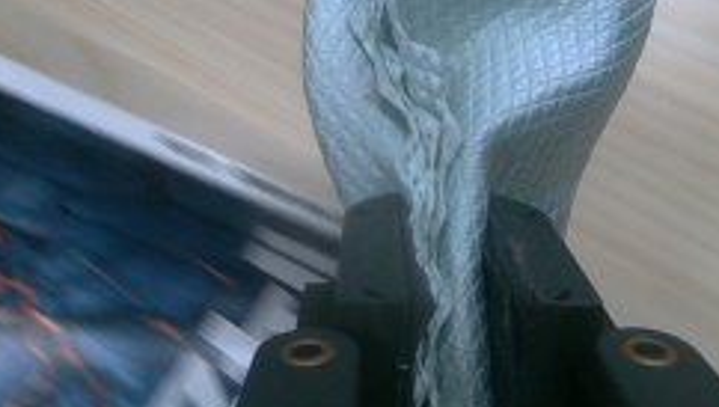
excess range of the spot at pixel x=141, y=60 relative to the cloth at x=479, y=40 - 0.122 m.
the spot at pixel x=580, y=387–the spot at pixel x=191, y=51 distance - 0.191 m.
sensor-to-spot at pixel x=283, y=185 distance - 0.198 m.
